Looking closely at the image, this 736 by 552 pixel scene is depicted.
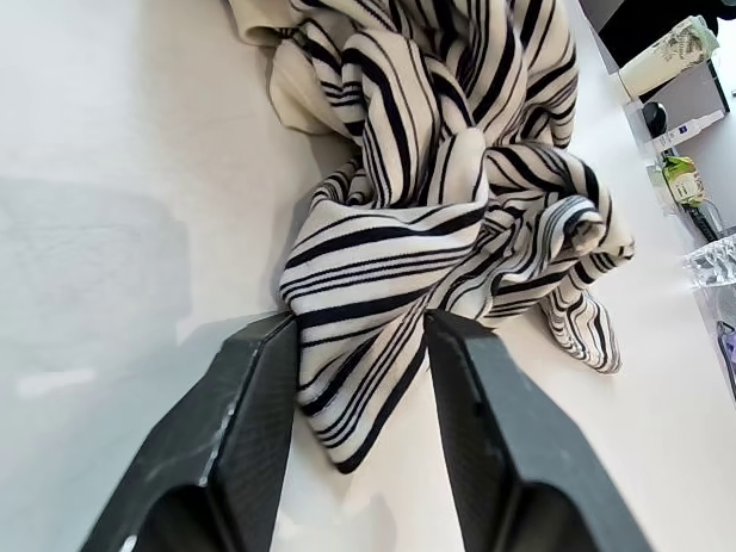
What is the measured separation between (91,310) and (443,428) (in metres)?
0.085

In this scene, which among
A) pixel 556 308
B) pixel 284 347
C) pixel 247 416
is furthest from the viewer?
pixel 556 308

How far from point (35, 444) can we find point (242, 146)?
94mm

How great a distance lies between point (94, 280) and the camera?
3.28 inches

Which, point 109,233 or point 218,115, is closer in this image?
point 109,233

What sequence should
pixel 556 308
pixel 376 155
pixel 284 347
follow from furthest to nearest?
pixel 556 308
pixel 376 155
pixel 284 347

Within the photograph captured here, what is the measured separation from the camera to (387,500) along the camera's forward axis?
0.335 ft

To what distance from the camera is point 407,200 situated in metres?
0.113

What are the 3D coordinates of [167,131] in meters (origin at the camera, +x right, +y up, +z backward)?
(-0.057, 0.041, -0.106)

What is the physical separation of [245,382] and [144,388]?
0.033 m

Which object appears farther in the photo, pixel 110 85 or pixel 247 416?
pixel 110 85

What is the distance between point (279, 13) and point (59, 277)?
109 millimetres

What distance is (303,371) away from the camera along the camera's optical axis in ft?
0.316

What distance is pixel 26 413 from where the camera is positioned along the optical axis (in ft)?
0.224

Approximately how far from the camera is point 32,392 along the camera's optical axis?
2.76 inches

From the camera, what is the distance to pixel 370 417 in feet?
0.320

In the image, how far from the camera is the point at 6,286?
0.074m

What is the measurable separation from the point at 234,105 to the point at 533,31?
105mm

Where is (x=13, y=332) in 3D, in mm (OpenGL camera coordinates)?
(-71, -11, -72)

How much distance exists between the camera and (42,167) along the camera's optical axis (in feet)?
0.279

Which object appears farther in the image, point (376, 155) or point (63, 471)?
point (376, 155)

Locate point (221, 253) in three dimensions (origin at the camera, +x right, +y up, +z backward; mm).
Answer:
(-41, 6, -102)
